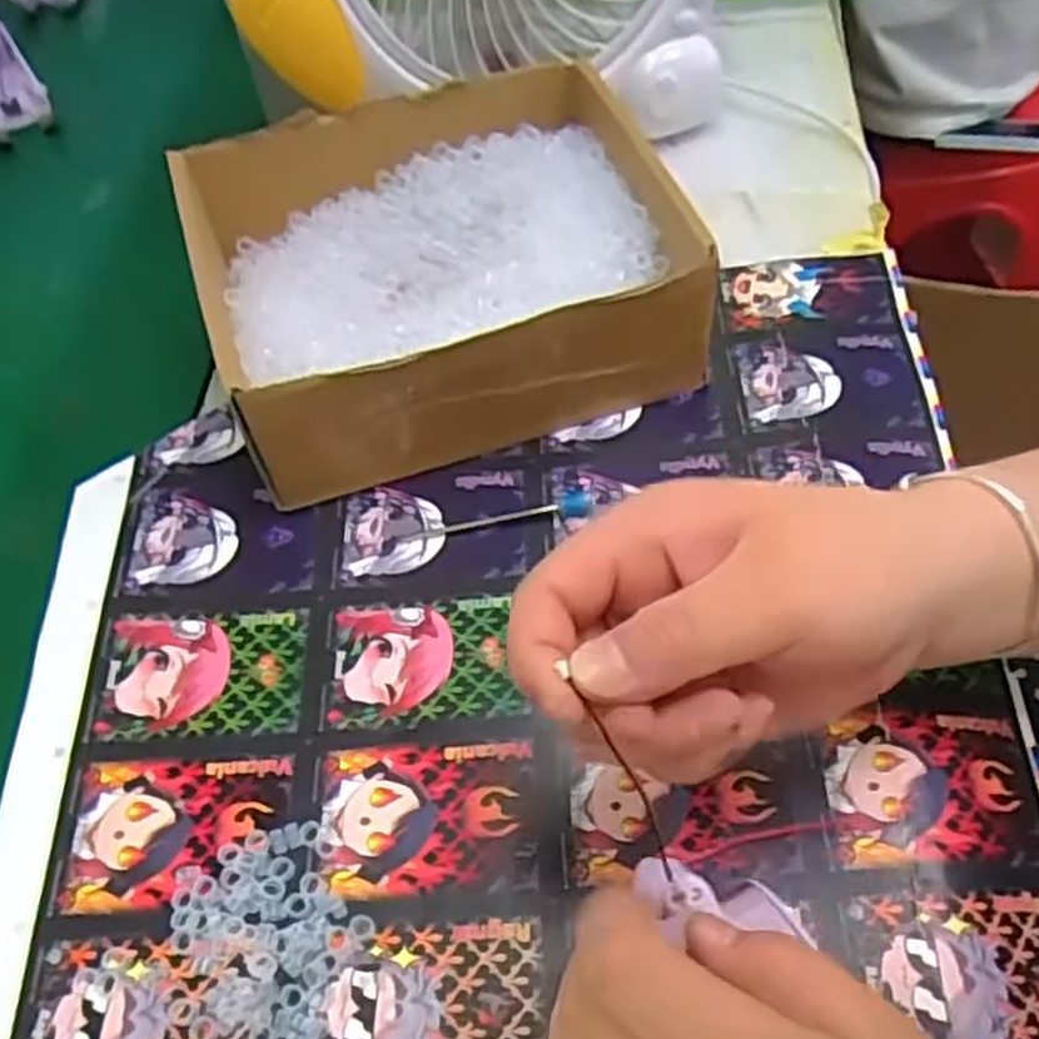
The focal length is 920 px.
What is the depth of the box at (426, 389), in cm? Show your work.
Edge pixels: (212, 360), (708, 227)
Physical span ≈ 24.0 cm
Span in the image = √((708 − 212)² + (360 − 227)²) = 514 px
Depth = focal length × physical span ÷ span in the image = 920 × 24.0 ÷ 514 = 43.0 cm
